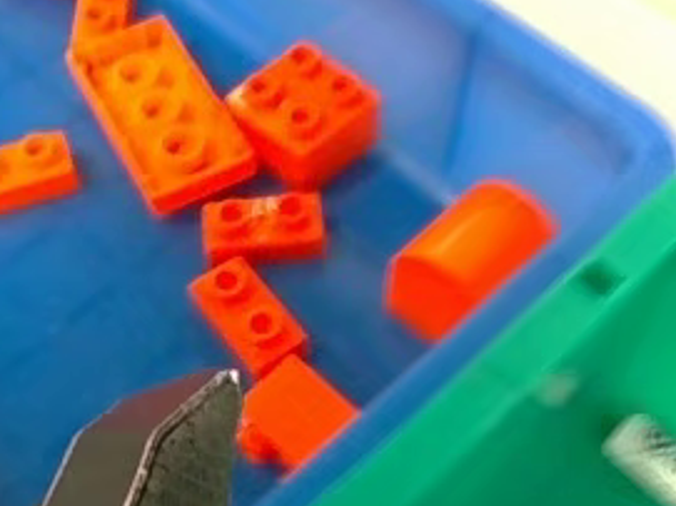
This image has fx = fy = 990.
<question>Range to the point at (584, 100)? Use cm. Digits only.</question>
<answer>20.8</answer>
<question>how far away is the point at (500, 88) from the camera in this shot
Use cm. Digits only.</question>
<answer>22.6</answer>
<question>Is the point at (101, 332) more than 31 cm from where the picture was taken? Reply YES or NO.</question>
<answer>NO</answer>
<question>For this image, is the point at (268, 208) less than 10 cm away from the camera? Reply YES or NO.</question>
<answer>NO</answer>
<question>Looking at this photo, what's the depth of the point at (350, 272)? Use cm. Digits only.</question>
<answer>25.5</answer>
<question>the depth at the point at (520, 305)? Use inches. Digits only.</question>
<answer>7.1</answer>
